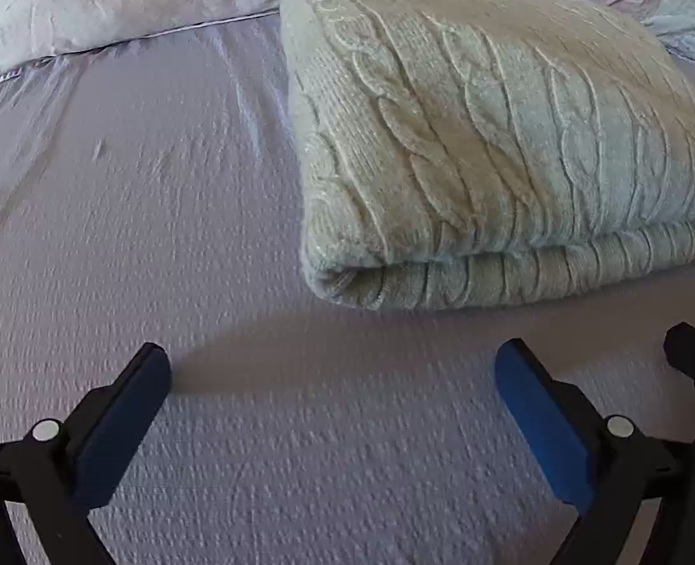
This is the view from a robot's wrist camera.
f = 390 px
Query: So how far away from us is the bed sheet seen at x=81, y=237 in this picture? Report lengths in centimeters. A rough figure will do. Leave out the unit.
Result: 14
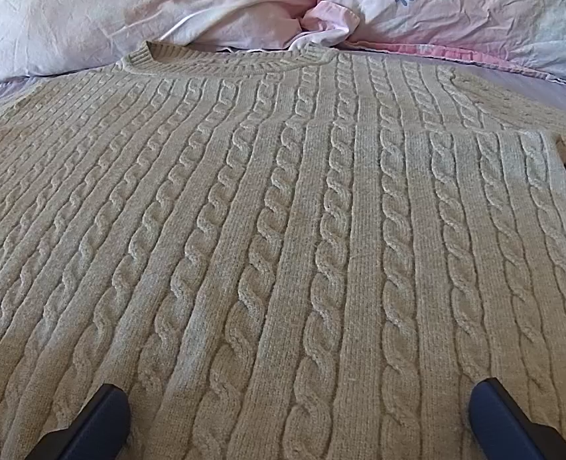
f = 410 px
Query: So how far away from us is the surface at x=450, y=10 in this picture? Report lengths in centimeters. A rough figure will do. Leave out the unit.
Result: 37
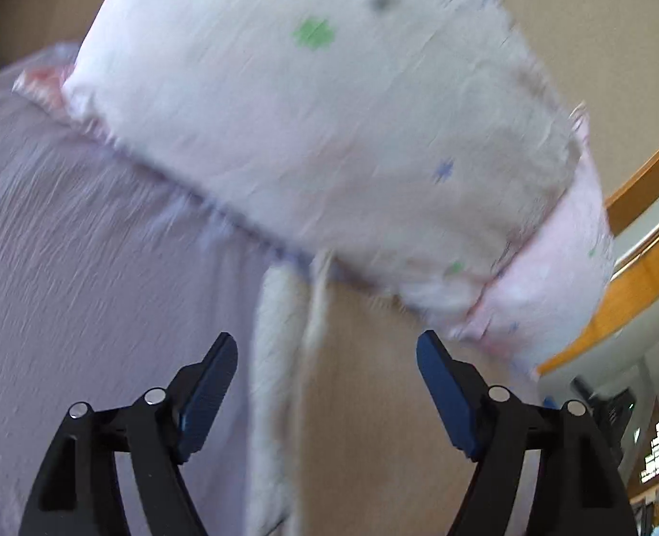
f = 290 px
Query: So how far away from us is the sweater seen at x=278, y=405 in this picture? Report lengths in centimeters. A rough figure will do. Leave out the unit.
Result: 15
